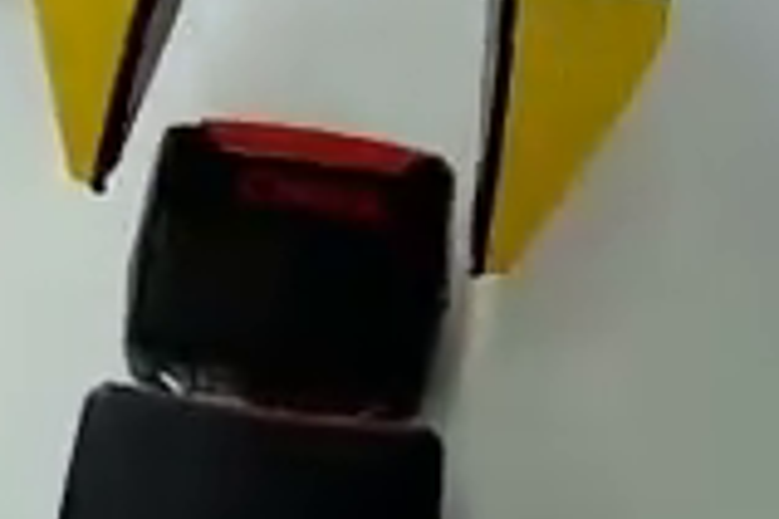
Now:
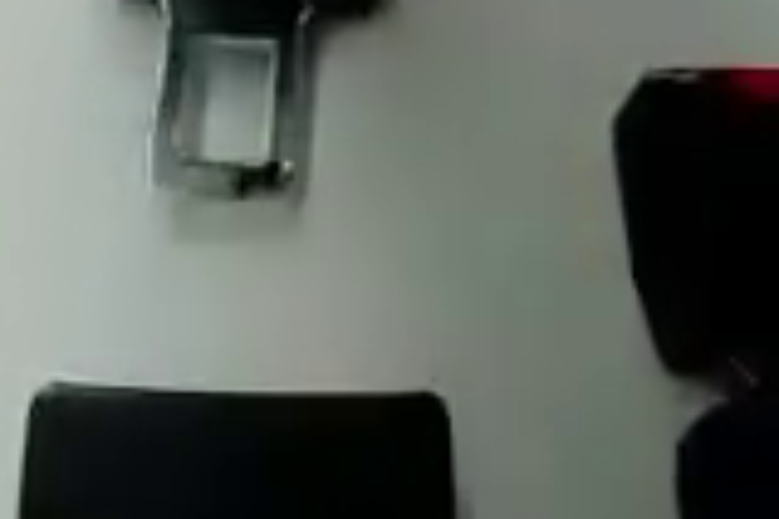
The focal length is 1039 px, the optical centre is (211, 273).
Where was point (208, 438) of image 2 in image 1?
moved
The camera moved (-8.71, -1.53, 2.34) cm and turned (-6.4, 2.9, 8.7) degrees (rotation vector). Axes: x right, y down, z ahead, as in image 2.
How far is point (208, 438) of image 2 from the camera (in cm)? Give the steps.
Same point in image 1: it moved, so can't triangulate
Depth ≈ 10.8 cm
